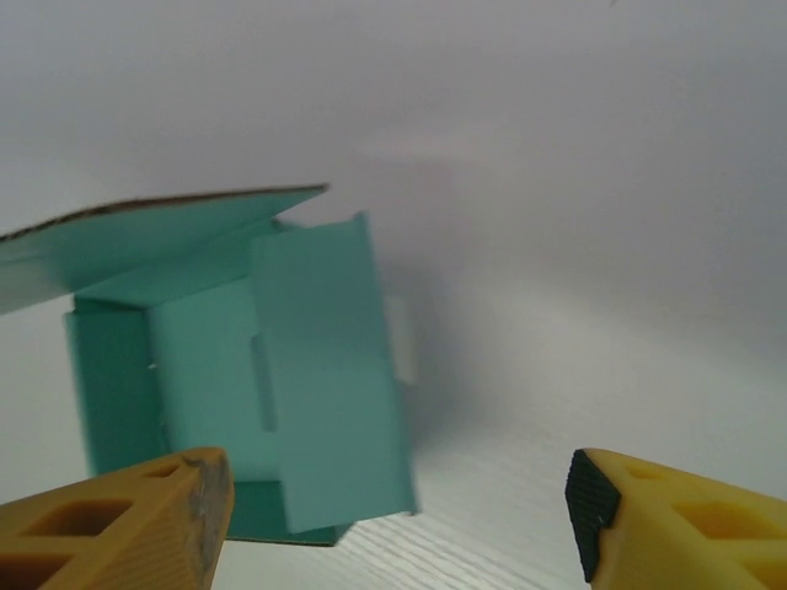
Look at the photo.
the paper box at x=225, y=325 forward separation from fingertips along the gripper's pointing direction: 0.152 metres
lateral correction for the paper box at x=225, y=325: Left
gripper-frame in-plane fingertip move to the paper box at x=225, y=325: 0.091 metres left and 0.053 metres down
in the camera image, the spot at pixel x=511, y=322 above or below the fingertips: Above
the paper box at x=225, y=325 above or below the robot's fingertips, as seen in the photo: Above
